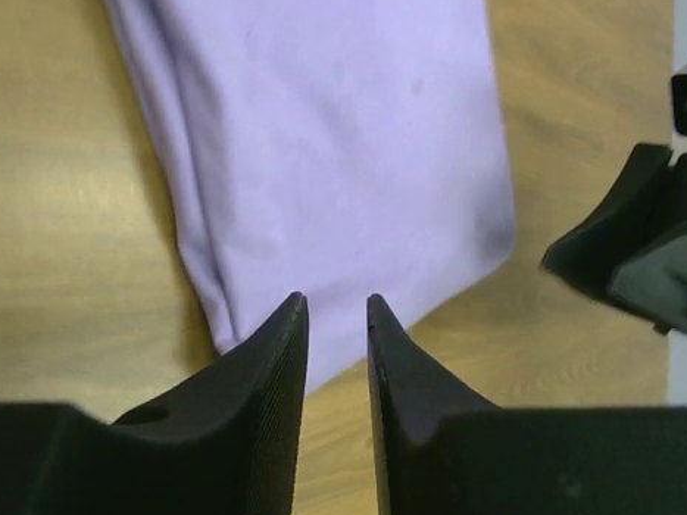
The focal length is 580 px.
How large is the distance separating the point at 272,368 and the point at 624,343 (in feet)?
1.988

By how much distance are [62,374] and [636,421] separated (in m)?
0.217

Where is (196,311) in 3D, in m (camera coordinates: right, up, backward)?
(-0.063, -0.023, -0.250)

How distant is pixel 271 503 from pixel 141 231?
166 millimetres

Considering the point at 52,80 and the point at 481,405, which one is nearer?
the point at 481,405

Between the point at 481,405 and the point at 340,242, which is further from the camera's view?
the point at 340,242

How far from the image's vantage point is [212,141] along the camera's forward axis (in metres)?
0.238

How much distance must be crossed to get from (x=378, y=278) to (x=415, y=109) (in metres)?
0.104

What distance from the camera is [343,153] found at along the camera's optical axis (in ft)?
0.975

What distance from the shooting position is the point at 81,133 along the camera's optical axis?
21.3 cm

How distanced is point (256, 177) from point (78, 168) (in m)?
0.071

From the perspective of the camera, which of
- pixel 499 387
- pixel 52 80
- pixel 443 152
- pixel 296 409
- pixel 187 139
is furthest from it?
pixel 499 387

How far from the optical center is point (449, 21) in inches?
13.77

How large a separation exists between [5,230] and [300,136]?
13.1 centimetres

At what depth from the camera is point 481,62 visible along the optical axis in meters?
0.378

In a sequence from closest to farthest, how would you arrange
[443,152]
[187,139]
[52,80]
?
[52,80] → [187,139] → [443,152]

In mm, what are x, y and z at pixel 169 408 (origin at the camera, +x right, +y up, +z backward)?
(-23, -20, -79)

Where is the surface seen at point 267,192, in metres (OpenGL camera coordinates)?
(-0.034, 0.029, -0.258)

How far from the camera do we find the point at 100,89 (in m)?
0.218

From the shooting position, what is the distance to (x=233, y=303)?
0.820 feet

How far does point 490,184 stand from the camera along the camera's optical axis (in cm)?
40.0

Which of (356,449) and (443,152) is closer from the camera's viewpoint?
(356,449)

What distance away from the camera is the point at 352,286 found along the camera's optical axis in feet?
1.000
